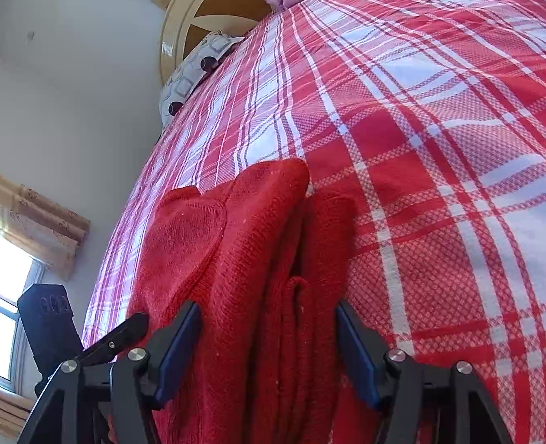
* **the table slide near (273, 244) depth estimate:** Table slide not visible
